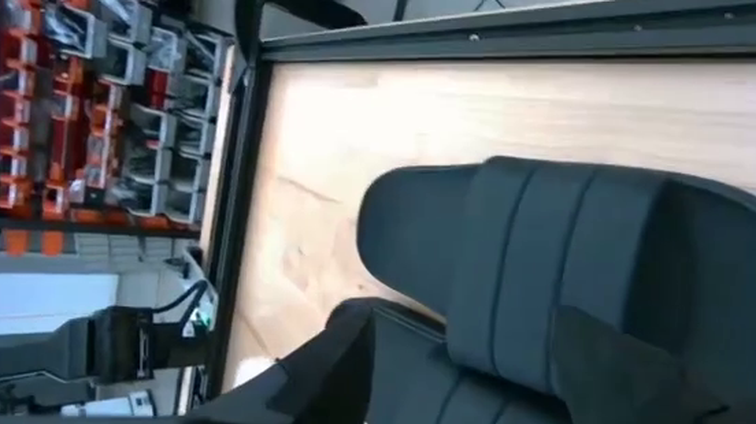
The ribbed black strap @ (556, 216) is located 70 millimetres from the end effector's fingertips.
